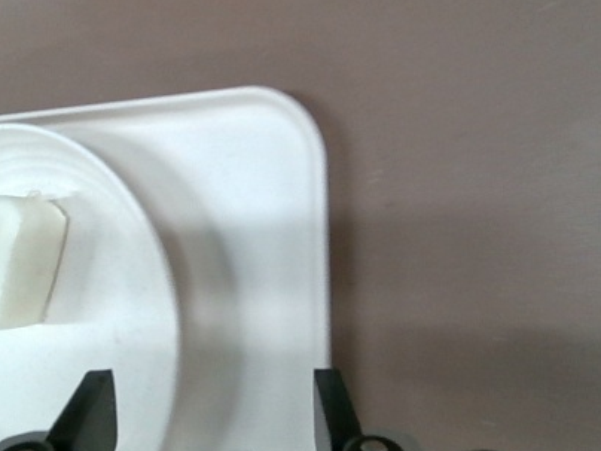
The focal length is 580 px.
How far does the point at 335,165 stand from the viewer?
245 millimetres

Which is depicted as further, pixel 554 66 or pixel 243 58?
pixel 243 58

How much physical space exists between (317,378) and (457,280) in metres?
0.099

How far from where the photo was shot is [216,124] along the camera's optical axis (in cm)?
25.7

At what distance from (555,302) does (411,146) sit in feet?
0.258

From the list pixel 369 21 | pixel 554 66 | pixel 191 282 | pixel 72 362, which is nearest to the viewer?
pixel 554 66

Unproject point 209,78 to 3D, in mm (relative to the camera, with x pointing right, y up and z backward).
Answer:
(-43, 69, -262)

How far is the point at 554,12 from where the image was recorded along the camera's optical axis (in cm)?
21.9

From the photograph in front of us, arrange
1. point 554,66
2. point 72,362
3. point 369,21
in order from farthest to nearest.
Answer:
point 72,362, point 369,21, point 554,66

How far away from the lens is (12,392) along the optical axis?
0.294 metres

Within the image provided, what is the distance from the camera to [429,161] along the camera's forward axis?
234 mm

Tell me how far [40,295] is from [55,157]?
7.0 centimetres

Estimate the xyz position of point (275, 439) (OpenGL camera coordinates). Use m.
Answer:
(-0.011, -0.091, -0.250)

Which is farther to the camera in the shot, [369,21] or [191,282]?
[191,282]

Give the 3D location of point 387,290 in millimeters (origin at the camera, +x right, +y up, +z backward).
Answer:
(35, -26, -239)

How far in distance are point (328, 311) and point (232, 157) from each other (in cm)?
7.9

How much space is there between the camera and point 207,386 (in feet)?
0.853

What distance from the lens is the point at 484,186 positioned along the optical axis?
8.97 inches

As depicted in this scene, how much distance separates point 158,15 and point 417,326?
186 millimetres

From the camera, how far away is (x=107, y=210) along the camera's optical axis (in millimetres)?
275

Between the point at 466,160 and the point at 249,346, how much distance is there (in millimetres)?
119

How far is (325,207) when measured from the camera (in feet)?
0.788

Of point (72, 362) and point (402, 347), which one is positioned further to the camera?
point (72, 362)
